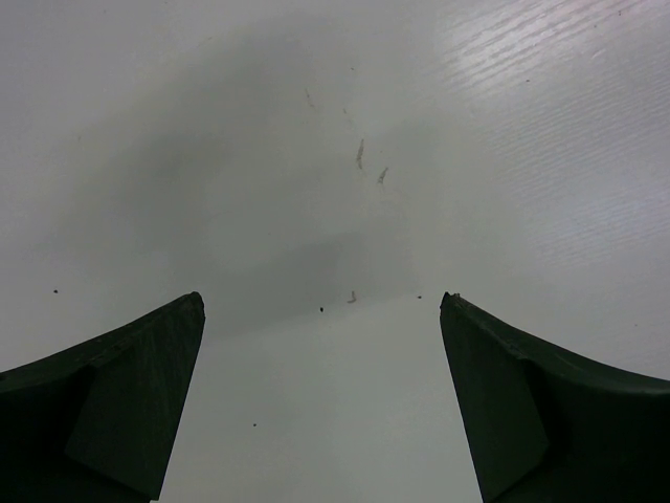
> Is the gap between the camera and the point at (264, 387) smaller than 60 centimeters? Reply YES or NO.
YES
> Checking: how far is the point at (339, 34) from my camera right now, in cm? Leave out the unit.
20.2
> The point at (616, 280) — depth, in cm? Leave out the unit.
23.6
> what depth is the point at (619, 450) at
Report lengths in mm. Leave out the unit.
57
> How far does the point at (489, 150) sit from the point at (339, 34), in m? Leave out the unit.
0.097
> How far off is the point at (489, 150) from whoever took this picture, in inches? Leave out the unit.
8.5
